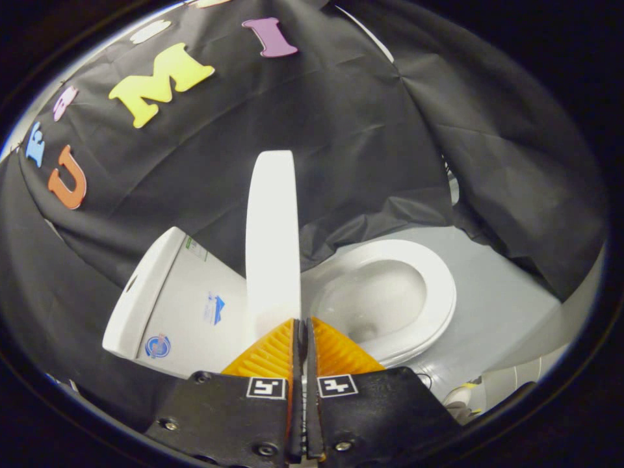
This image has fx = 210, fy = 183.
Depth reading at the tank at column 176, row 305? Report lengths in centimeters. ~30.5 cm
Please tell me the depth of the point at column 181, row 190 as seen from the camera. Report lengths in centimeters. ~72.8 cm
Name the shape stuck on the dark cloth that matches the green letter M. The letter M is yellow, not green.
I wonder if the uncovered seat at column 429, row 286 is further away from the camera than the point at column 145, row 334. True or false? true
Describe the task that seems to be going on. Moving the toilet lid
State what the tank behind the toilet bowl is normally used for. Holding water for flushing
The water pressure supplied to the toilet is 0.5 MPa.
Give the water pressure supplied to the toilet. 0.5 MPa
